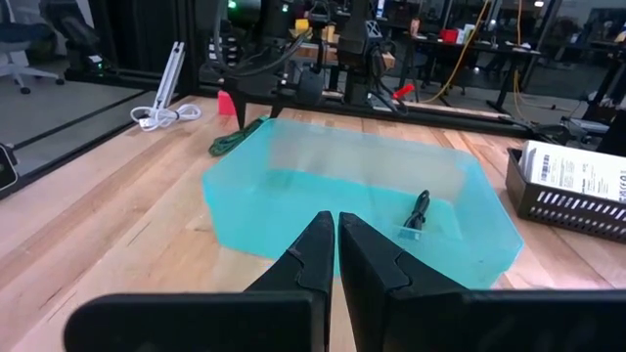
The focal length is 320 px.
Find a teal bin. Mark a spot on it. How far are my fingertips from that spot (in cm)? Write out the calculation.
Where the fingertips would meet: pixel (342, 228), depth: about 10.9 cm
Teal bin: pixel (305, 169), depth: about 43.5 cm
Ahead = object depth - fingertip depth = 43.5 - 10.9 = 32.6 cm
Right of the fingertips: about -1.8 cm
Down from the fingertips: about -2.4 cm
Total distance = sqrt(ahead^2 + right^2 + down^2) = sqrt(32.6^2 + (-1.8)^2 + (-2.4)^2) = 32.7 cm
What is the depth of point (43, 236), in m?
0.277
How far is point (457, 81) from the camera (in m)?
3.780
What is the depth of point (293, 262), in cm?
7.0
